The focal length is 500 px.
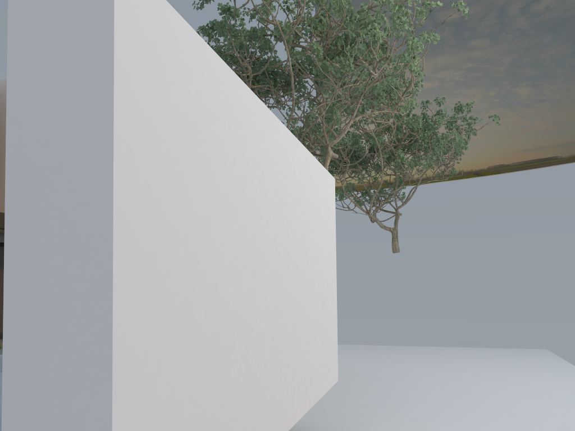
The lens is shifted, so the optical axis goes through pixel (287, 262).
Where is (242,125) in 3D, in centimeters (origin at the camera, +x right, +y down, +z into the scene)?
(-27, -83, 301)

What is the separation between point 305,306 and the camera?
172 inches

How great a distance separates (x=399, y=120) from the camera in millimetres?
12411

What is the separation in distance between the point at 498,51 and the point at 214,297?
1821cm

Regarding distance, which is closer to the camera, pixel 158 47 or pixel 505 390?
pixel 158 47

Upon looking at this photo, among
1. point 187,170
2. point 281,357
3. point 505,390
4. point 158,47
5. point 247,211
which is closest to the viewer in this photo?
point 158,47

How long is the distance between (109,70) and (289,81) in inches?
291

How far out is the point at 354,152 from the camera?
14.1 metres

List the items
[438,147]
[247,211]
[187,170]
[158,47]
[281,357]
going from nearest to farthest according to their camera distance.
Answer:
[158,47]
[187,170]
[247,211]
[281,357]
[438,147]

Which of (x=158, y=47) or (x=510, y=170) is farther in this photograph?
(x=510, y=170)

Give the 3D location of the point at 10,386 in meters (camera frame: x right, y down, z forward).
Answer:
(-1.04, 0.47, 1.87)

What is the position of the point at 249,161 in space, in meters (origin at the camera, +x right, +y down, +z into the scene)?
(-0.24, -0.63, 3.11)

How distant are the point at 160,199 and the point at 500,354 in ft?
38.5

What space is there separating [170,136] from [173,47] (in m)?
0.41

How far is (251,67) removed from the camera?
7981 mm

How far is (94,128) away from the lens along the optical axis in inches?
71.1

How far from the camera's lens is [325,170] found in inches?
211

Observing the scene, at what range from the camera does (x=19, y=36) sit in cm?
192

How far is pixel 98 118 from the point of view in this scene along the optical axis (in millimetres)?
1802

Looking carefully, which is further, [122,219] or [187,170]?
[187,170]

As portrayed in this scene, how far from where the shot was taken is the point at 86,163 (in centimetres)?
181

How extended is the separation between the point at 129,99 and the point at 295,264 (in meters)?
2.37

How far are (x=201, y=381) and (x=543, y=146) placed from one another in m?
16.9
